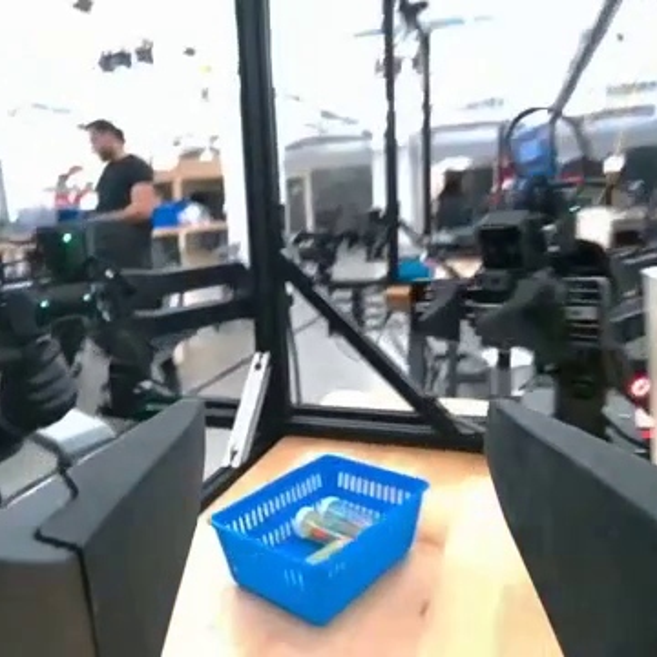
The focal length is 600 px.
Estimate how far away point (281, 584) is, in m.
0.42
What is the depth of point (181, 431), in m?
0.09
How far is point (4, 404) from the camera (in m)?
0.62
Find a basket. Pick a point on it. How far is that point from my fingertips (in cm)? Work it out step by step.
Where the fingertips would meet: pixel (355, 427), depth ≈ 10.9 cm
Basket: pixel (312, 590), depth ≈ 40.4 cm
Forward = object depth - fingertip depth = 40.4 - 10.9 = 29.5 cm
Right of the fingertips ≈ 0.0 cm
Down from the fingertips ≈ 16.2 cm
Distance = sqrt(forward^2 + right^2 + down^2) = sqrt(29.5^2 + 0.0^2 + 16.2^2) = 33.7 cm
